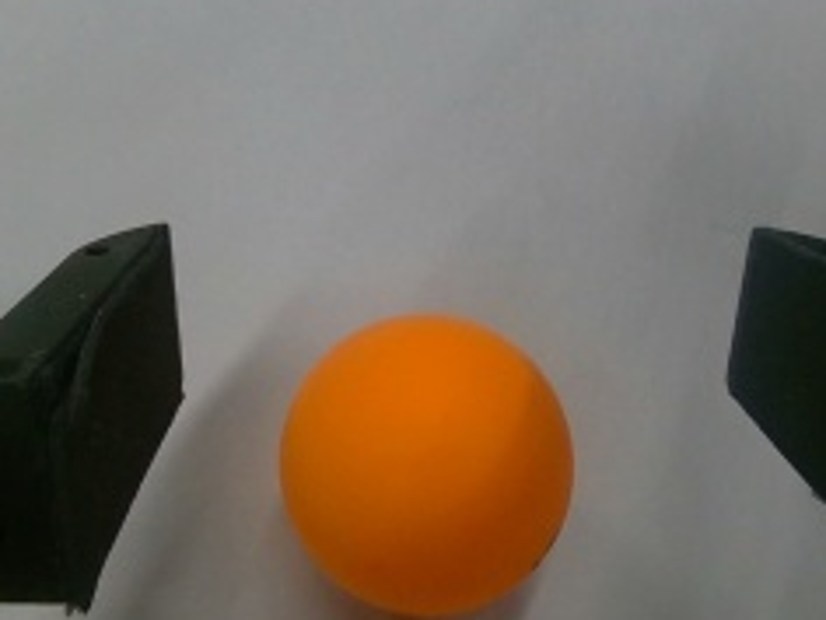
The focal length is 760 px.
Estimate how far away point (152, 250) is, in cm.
9.1
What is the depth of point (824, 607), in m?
0.127
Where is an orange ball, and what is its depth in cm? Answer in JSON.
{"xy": [428, 464], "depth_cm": 9.1}
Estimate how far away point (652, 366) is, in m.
0.147
